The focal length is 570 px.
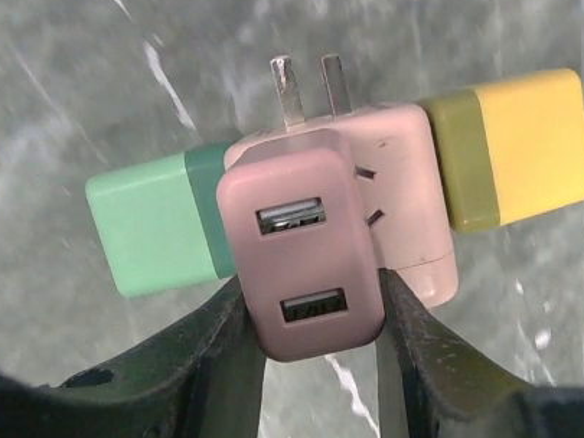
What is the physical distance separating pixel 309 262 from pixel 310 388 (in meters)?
0.12

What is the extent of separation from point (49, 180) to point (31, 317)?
0.158 feet

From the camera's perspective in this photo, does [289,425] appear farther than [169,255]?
Yes

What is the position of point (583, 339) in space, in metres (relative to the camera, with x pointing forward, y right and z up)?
(0.247, 0.134, -0.055)

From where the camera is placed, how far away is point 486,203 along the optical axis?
158 mm

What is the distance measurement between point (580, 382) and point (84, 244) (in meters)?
0.23

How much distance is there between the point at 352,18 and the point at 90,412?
18.0cm

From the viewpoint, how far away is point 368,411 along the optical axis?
23.4 centimetres

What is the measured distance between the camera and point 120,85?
0.19 metres

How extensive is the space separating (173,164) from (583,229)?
0.584 ft

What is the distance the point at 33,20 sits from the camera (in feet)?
0.61

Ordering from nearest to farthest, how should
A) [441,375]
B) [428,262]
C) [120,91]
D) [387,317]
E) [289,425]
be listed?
[441,375], [387,317], [428,262], [120,91], [289,425]

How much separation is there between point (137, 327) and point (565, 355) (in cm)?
18.5

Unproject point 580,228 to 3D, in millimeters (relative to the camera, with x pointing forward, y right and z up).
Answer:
(235, 126, -4)

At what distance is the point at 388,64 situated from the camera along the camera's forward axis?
20.7 centimetres

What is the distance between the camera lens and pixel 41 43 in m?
0.19

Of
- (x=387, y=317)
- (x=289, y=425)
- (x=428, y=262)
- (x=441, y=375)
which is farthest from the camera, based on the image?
(x=289, y=425)

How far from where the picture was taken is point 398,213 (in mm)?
149

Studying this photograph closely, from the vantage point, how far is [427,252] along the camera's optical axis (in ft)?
0.50

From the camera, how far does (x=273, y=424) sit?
22.7 centimetres

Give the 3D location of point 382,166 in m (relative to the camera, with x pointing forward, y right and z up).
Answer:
(0.147, 0.024, 0.014)

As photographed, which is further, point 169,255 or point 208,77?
point 208,77

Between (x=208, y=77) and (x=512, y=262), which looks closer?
(x=208, y=77)
